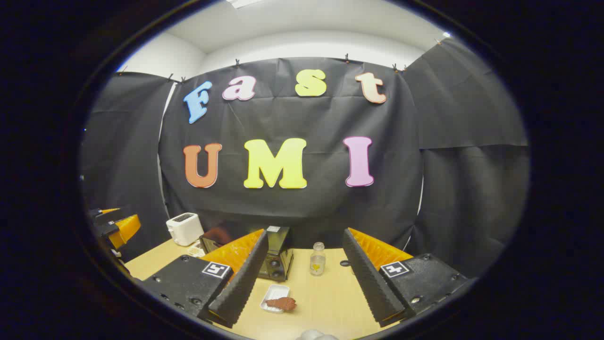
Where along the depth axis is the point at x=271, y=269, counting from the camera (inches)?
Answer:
roughly 16.8 inches
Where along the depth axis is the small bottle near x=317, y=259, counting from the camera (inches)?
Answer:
roughly 18.4 inches
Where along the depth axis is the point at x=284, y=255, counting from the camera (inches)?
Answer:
roughly 18.4 inches
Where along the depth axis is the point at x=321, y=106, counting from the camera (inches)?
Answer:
roughly 28.7 inches
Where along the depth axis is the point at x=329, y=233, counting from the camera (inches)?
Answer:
roughly 30.0 inches
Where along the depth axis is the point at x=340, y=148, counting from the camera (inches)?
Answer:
roughly 29.0 inches
